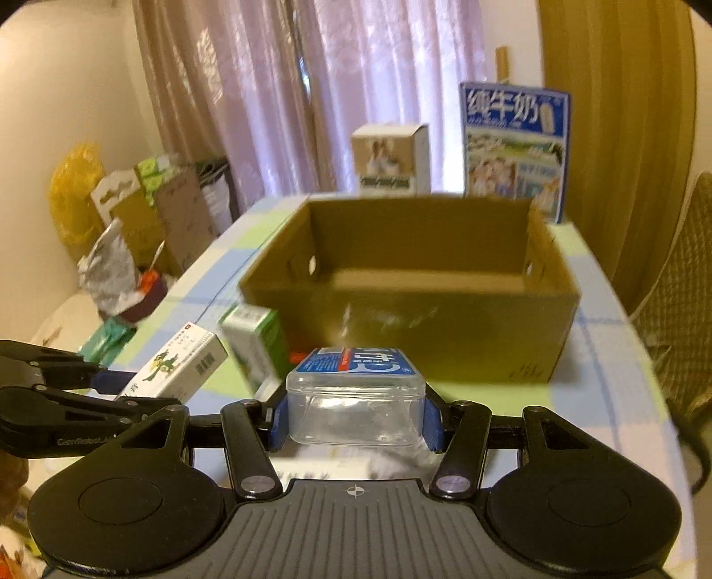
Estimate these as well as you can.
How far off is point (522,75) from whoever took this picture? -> Approximately 26.1 inches.
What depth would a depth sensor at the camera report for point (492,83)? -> Looks like 19.3 inches.
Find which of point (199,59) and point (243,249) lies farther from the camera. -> Point (199,59).
